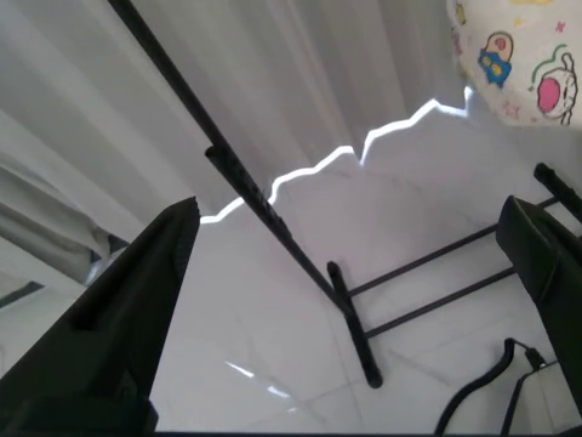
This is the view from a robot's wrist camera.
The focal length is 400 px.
Camera-to-pixel <405, 63> range in feet? Answer: 4.4 ft
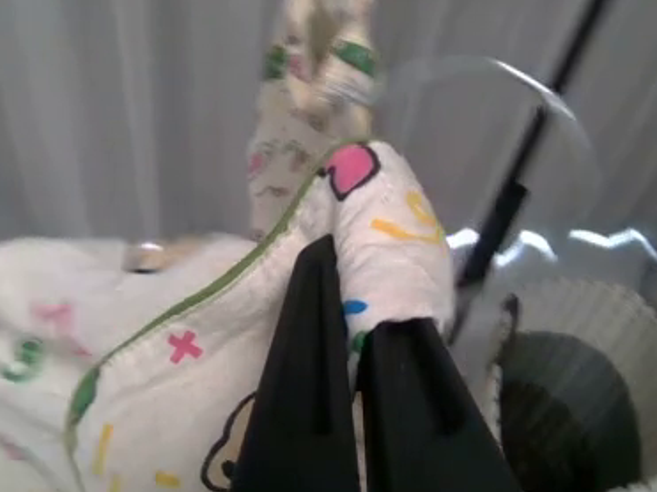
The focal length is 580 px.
Camera-to-pixel <477, 192> range in feet? Answer: 5.6 ft
